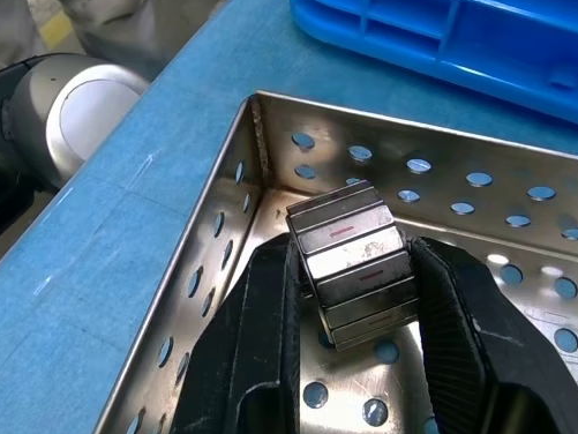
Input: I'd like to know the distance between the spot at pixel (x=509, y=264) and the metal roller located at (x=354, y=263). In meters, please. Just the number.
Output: 0.056
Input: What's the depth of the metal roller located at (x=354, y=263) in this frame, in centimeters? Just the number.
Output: 9.1
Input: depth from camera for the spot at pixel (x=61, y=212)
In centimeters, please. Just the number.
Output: 13.5
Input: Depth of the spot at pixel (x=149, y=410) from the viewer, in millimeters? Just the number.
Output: 90
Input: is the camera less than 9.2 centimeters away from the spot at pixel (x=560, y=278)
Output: No
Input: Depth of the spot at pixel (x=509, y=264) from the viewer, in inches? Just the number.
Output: 4.8
